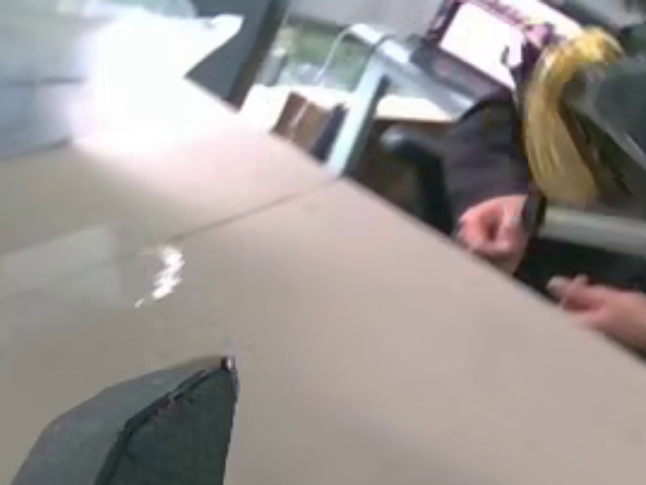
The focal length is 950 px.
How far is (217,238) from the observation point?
0.559 meters

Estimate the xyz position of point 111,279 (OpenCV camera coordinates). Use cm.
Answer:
(-9.8, 1.9, 46.8)

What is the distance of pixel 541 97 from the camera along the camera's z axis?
156 millimetres

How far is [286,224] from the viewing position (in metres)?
0.627

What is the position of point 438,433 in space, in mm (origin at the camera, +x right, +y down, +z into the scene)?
(57, 94, 463)

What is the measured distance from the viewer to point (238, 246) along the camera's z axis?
566 mm

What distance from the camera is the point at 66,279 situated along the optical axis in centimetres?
45.0

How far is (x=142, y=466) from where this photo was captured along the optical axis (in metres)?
0.077

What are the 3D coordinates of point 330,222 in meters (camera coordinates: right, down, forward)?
(0.006, -0.013, 0.671)

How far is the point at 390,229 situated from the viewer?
2.359 feet

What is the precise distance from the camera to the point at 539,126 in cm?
15.9

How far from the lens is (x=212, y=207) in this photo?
596mm
